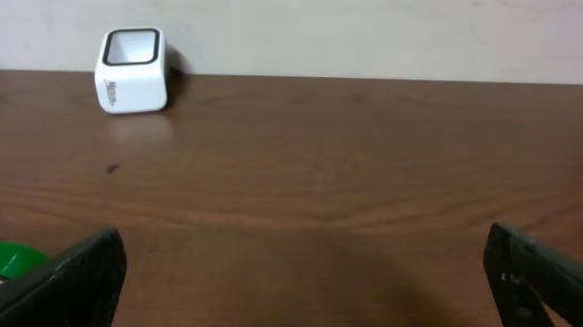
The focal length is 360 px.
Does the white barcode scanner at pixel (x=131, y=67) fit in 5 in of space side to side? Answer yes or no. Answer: yes
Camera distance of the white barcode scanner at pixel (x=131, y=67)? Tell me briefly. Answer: Somewhere near 18.5 in.
